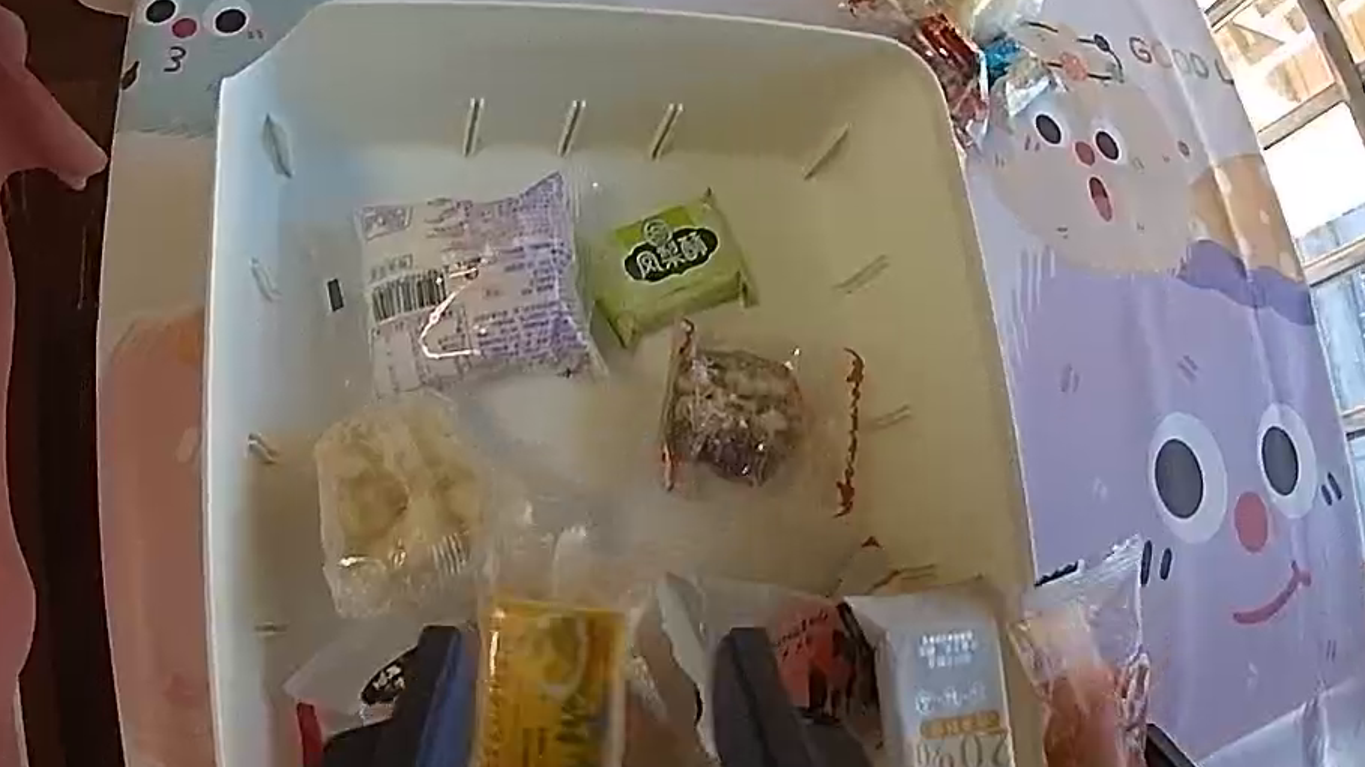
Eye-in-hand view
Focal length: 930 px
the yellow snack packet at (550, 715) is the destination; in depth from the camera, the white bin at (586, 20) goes closer
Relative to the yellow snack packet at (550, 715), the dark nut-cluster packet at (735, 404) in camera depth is farther.
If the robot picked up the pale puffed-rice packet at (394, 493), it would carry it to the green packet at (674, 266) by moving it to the right in the frame.
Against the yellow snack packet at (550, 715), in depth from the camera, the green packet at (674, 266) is farther.
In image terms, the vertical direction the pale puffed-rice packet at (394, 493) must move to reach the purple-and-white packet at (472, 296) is up.
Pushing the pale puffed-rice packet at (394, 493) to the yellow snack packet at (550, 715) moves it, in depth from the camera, closer
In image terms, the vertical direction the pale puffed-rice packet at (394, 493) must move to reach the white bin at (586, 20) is up.
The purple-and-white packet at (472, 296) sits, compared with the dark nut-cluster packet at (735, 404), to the left in the photo.
